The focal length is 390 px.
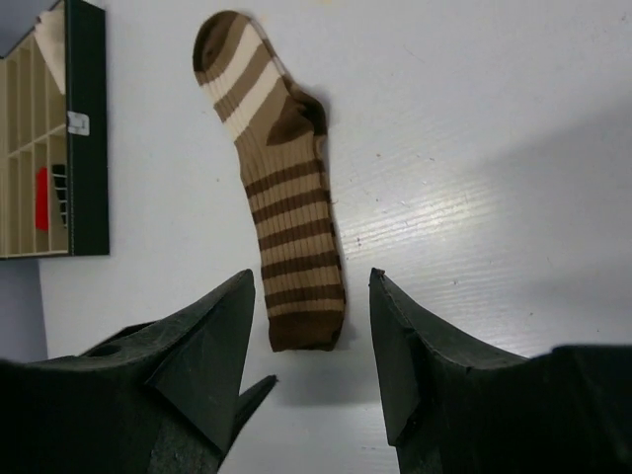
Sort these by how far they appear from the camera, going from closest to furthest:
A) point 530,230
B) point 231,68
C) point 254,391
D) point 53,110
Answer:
1. point 530,230
2. point 254,391
3. point 231,68
4. point 53,110

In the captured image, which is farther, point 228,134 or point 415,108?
point 228,134

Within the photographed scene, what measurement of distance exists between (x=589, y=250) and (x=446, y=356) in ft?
0.568

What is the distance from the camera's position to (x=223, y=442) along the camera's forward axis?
0.350 ft

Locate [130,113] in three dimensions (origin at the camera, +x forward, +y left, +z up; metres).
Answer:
(0.481, 0.241, 0.152)

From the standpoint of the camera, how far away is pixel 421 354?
75 mm

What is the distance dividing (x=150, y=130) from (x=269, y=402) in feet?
1.088

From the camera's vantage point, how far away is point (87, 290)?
0.556 meters

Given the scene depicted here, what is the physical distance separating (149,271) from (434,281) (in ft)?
1.125

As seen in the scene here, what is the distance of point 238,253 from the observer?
14.22 inches

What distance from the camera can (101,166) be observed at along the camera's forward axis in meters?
0.501

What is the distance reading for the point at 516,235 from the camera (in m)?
0.220

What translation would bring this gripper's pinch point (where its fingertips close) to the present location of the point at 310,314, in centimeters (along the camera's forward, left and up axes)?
(15.0, 0.5, -4.3)

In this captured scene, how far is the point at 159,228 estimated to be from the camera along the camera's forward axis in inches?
17.39

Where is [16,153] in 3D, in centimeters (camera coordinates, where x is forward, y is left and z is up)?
(60.5, 48.6, 12.9)

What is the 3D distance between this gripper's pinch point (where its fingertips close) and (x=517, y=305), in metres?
0.137

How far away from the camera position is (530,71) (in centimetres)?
21.6

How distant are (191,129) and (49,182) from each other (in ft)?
0.801

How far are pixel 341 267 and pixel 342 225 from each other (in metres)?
0.031

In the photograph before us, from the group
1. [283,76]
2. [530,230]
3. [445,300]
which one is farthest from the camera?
[283,76]

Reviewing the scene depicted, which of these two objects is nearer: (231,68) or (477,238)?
(477,238)

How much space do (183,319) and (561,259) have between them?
0.197 metres

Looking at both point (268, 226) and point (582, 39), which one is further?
point (268, 226)

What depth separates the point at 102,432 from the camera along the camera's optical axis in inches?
2.18

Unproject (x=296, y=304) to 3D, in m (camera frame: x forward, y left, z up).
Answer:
(0.309, 0.022, -0.055)

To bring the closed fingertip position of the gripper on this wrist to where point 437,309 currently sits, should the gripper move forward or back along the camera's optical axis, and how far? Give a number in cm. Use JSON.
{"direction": "forward", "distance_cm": 9.8}

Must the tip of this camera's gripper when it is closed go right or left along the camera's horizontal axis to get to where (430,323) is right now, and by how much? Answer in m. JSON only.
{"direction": "right", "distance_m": 0.031}
